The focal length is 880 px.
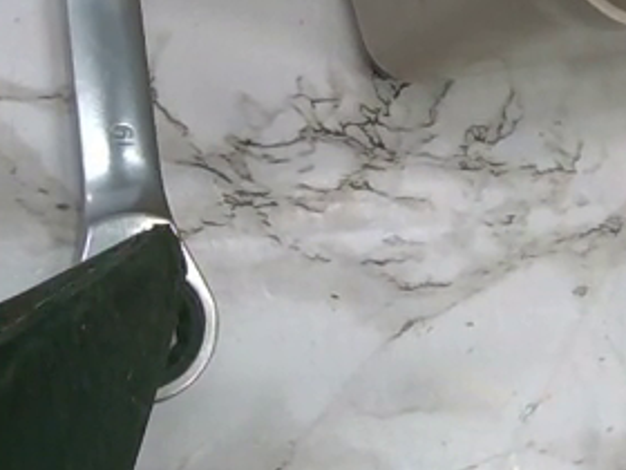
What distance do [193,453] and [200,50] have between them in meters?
0.103

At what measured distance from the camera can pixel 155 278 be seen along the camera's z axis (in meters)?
0.144

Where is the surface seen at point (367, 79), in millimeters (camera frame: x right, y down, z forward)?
(16, -46, 261)

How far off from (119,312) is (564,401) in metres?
0.185

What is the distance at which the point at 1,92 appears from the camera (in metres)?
0.220

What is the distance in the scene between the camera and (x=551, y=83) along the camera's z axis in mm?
290

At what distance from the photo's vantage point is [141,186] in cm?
22.5

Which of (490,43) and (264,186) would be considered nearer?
(490,43)

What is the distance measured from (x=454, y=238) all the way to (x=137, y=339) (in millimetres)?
146

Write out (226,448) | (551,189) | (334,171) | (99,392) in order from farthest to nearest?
(551,189)
(334,171)
(226,448)
(99,392)

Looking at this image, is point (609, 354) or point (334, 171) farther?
point (609, 354)

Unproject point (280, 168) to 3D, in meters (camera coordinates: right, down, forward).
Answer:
(-0.008, -0.018, 0.246)

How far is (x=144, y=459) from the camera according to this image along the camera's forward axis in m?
0.224

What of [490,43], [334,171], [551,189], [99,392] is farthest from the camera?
[551,189]

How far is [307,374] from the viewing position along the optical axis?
0.243 m

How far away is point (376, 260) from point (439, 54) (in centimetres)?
6.3

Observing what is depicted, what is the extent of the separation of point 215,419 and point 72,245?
5.6cm

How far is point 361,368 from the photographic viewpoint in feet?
0.818

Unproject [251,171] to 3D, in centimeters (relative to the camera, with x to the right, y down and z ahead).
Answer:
(-1.6, -1.8, 24.3)

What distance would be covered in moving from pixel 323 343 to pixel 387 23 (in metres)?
0.089

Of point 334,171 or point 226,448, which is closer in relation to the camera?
point 226,448

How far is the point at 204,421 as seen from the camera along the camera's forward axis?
23.1 cm

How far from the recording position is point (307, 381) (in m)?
0.243
